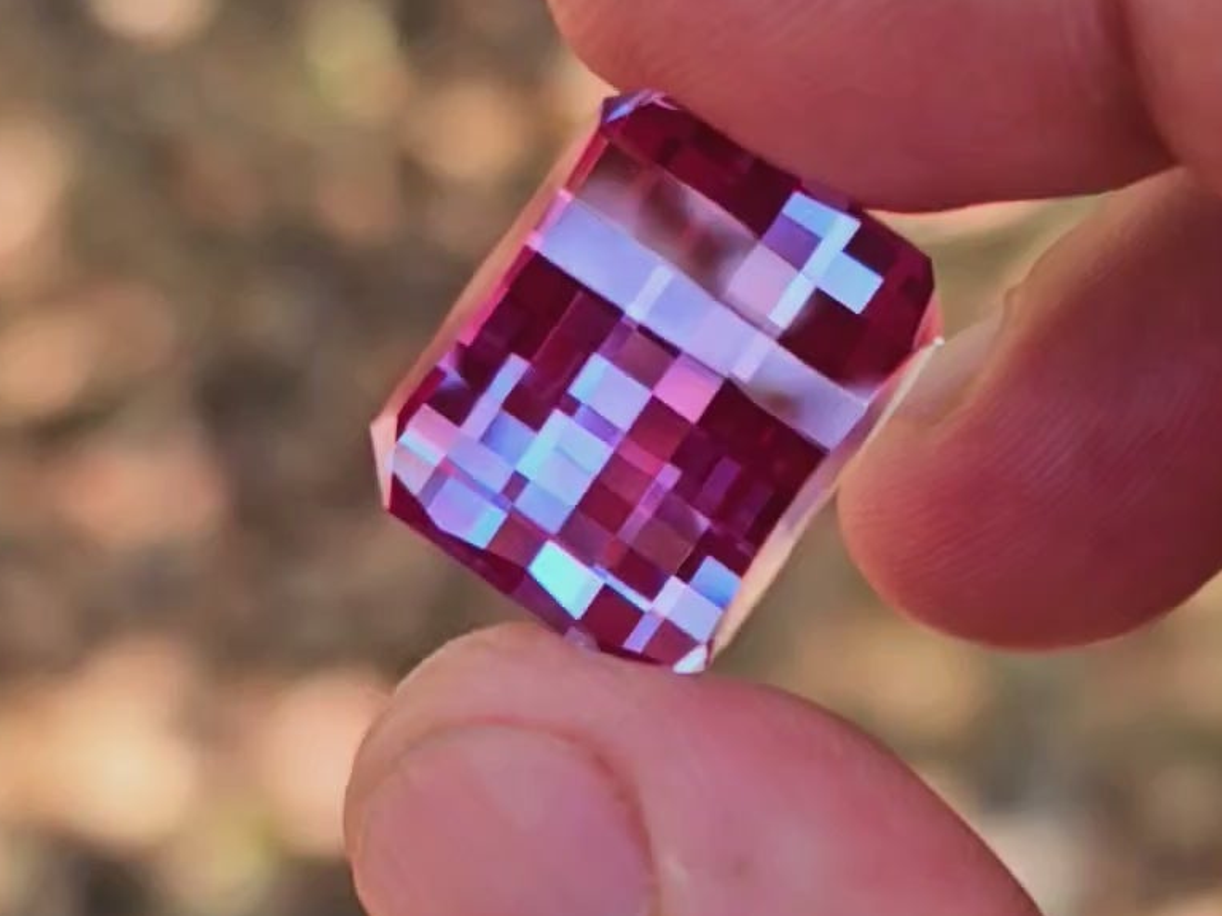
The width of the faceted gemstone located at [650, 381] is 0.014 m.
